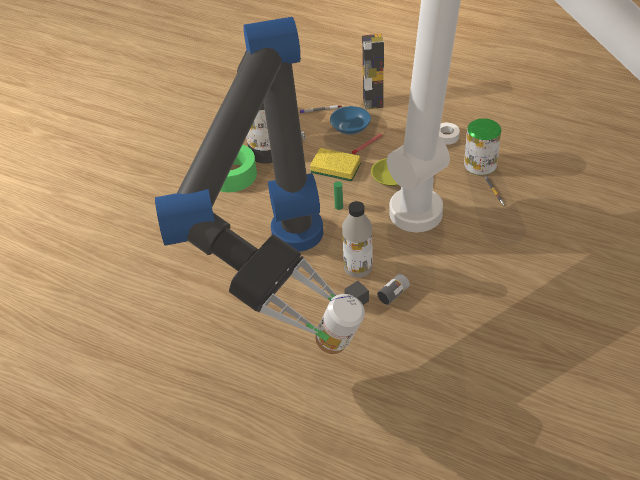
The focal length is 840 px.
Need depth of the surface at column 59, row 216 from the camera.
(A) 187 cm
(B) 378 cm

A

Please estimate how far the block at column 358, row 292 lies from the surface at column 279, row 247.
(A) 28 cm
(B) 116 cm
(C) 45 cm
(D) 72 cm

A

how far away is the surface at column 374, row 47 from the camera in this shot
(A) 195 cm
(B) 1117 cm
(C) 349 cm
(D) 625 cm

A

